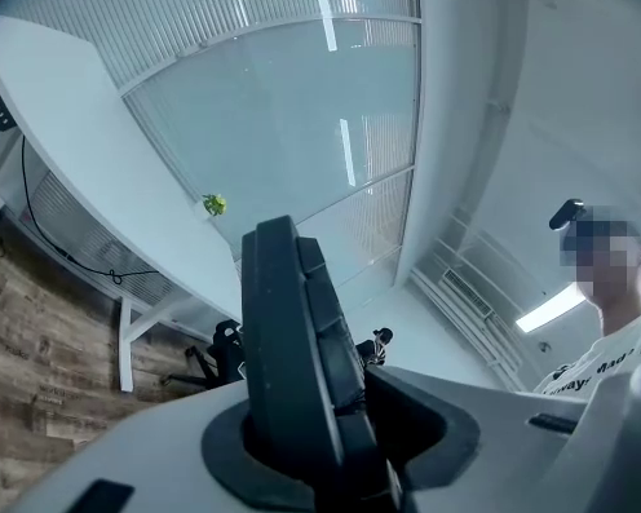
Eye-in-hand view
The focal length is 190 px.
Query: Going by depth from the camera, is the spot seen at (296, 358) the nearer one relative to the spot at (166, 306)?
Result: yes
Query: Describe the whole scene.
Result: This is a tilted, wide-angle view of a bright indoor room with white walls, large glass panels and a wood-look floor. A dark gripper fills the lower middle, with white desk-like surfaces around it. A person with a pixelated face stands at the right, and another person in a dark cap is visible farther back.
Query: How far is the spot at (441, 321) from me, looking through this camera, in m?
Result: 2.80 m
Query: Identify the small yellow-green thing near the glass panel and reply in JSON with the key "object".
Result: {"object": "plant"}
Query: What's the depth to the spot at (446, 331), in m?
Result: 2.69 m
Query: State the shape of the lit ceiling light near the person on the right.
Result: A long, thin rectangle
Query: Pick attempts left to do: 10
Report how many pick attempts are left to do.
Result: There are 10 pick attempts left to do.
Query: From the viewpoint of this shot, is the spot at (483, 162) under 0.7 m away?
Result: no
